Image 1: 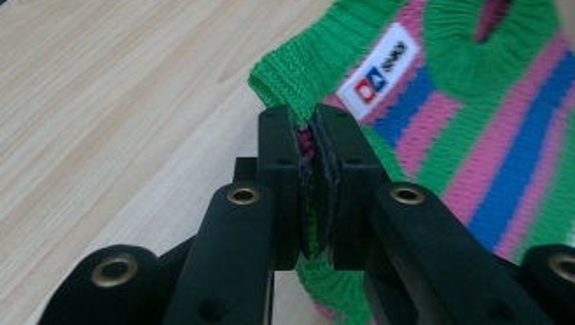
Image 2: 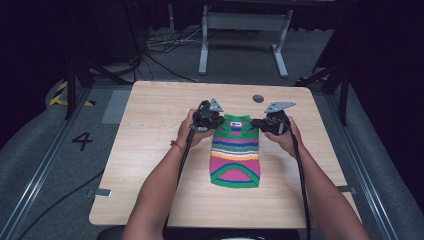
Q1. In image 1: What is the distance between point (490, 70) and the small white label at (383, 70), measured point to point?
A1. around 64 mm

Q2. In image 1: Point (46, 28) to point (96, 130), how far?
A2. around 96 mm

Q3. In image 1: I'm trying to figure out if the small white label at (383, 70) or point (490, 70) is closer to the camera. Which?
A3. the small white label at (383, 70)

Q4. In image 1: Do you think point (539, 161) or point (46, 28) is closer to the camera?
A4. point (539, 161)

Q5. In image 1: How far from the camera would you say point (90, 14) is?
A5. around 238 mm

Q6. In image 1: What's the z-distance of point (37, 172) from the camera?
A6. around 189 mm

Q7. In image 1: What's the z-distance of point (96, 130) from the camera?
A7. around 198 mm

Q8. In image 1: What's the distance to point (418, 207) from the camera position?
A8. around 72 mm

